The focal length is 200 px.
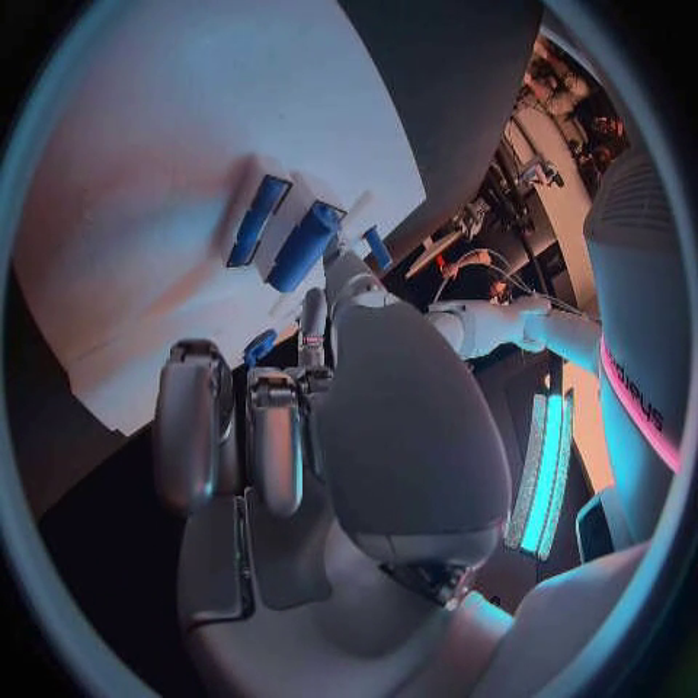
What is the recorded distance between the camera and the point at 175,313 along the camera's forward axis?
110mm

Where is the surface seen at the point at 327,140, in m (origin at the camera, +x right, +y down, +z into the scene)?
(-0.009, -0.095, 0.087)

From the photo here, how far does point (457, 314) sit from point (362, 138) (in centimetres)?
38.2

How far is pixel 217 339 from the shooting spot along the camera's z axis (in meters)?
0.196

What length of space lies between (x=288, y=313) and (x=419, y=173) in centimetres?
24.8

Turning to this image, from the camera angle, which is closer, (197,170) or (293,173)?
(197,170)

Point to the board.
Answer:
(162, 176)

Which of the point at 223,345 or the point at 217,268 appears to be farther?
the point at 223,345

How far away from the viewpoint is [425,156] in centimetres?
15.6

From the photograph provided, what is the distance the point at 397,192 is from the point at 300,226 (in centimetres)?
14.8

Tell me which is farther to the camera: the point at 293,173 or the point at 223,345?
the point at 223,345

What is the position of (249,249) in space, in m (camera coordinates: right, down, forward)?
(-0.057, -0.048, 0.105)

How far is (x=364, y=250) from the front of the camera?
0.293 meters

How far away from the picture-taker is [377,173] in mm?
142

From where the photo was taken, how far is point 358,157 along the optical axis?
11.3 cm

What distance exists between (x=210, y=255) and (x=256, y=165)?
0.055 m

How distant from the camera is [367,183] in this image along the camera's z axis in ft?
0.481

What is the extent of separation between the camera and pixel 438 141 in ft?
0.469
